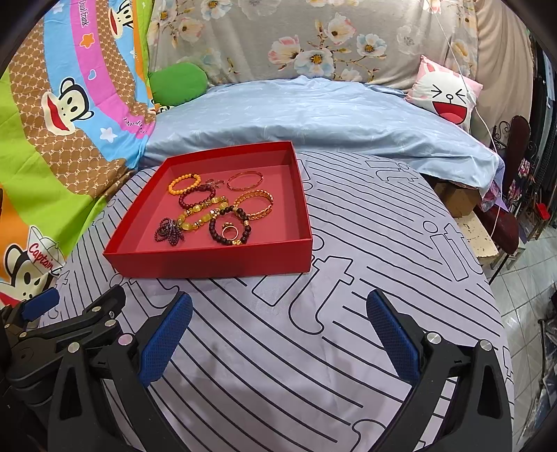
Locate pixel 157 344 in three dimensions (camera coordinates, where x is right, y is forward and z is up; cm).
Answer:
(-4.7, 6.6, -4.3)

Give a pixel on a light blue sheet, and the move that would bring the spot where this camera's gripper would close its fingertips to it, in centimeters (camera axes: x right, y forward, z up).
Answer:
[313, 111], offset (9.7, 41.4, 38.7)

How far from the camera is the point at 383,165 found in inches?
14.86

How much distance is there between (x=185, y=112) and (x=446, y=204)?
38.91 inches

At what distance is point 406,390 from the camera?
125 millimetres

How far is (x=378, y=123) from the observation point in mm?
483

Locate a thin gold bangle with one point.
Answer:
(245, 181)

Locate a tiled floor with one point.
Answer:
(522, 313)

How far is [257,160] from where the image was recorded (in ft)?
1.220

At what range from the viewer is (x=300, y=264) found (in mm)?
208

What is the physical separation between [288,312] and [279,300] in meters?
0.016

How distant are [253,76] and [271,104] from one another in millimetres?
596

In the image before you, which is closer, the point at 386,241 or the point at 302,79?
the point at 386,241

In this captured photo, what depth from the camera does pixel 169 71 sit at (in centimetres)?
78.5

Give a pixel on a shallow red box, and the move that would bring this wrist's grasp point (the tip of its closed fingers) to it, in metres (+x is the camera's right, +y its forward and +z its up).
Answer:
[208,260], offset (-0.068, 0.067, 0.012)

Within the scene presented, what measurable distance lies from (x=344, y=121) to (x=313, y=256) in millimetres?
417

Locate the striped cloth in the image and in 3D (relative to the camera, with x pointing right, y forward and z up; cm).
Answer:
(348,278), at (7.1, 21.2, -4.6)

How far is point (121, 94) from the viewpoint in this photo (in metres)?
0.483

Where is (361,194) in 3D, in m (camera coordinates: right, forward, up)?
(0.126, 0.310, 0.061)

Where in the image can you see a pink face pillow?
(449, 94)

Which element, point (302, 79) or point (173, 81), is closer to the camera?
point (173, 81)

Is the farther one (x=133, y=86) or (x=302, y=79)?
(x=302, y=79)

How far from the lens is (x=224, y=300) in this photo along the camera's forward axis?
0.672 ft
